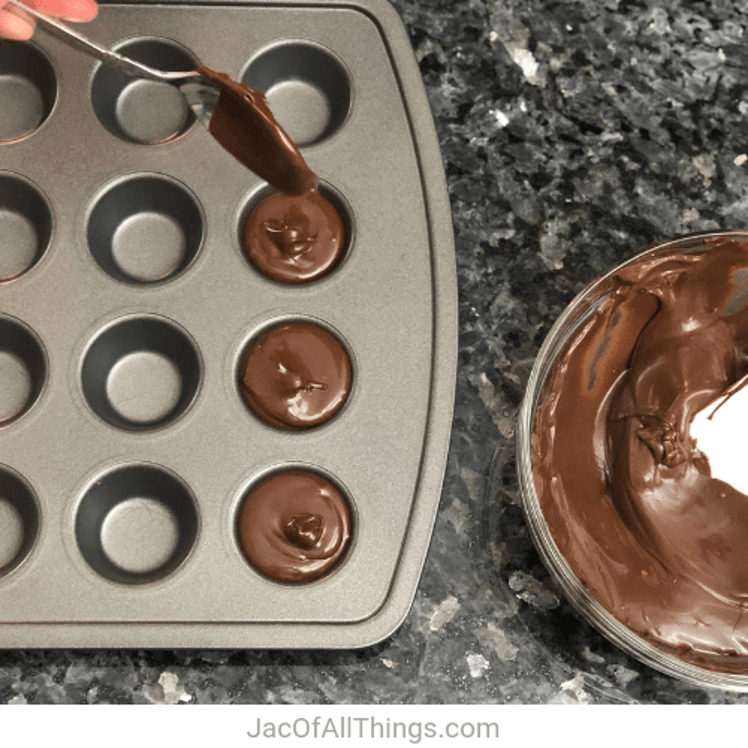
Question: How far away does the empty muffin cup @ [136, 524] sit from the point where this was shot?
Answer: 455mm

Question: Give me the depth of the spot at [367, 430].
Answer: 438mm

Question: The spot at [259, 422] — depth?
Answer: 439mm

Question: Using depth, how far is the spot at [367, 430] from the empty muffin cup @ [136, 524]?
Answer: 97mm

Question: Tell me how far into the scene the spot at [202, 87] sits, measured from the camera.
Answer: 423mm

